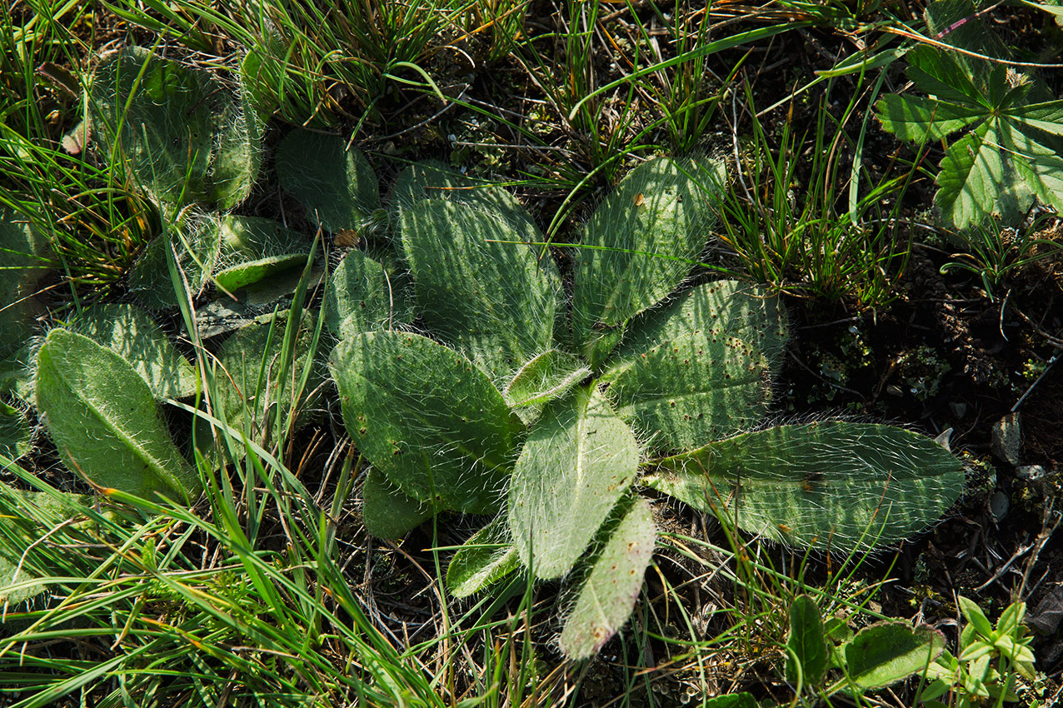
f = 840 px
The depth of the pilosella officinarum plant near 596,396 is 15.3 cm.
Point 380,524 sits 15.1 cm from the camera.
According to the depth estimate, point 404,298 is 16.1 cm from the camera.
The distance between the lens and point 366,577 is 15.5 cm.
